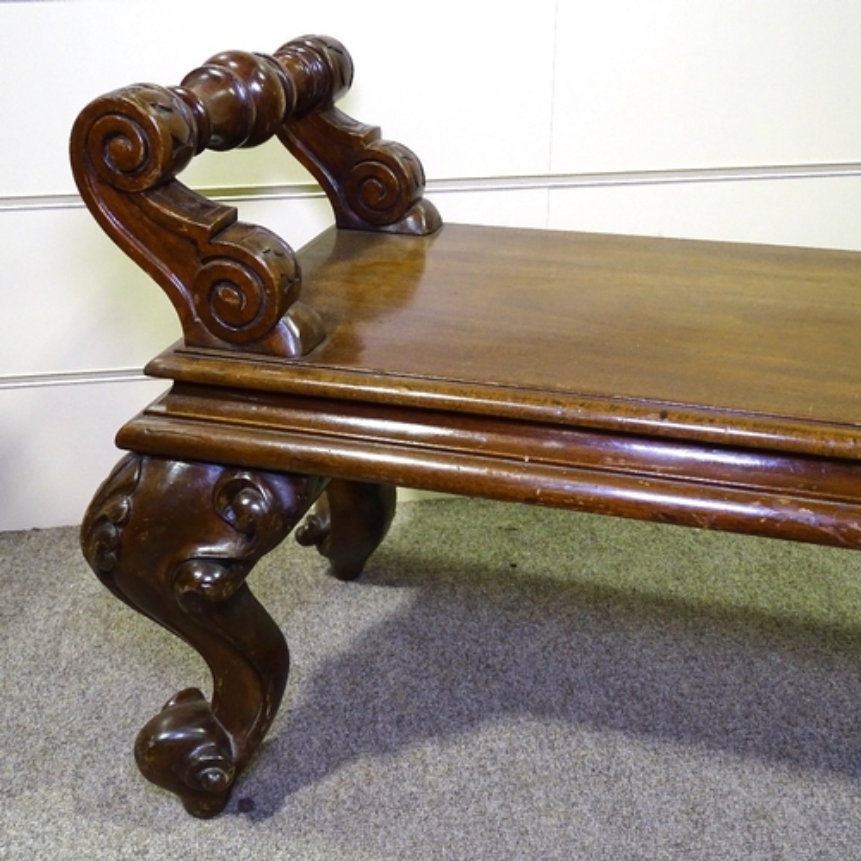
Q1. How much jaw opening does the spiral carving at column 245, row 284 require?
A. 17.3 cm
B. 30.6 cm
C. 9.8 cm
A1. C. 9.8 cm

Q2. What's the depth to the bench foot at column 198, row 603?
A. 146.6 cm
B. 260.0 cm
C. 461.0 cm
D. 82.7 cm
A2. A. 146.6 cm

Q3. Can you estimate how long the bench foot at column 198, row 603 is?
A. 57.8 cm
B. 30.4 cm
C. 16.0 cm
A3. B. 30.4 cm

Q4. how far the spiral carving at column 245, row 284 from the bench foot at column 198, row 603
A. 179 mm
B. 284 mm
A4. B. 284 mm

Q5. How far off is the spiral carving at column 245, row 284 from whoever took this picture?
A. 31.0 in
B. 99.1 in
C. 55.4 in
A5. C. 55.4 in

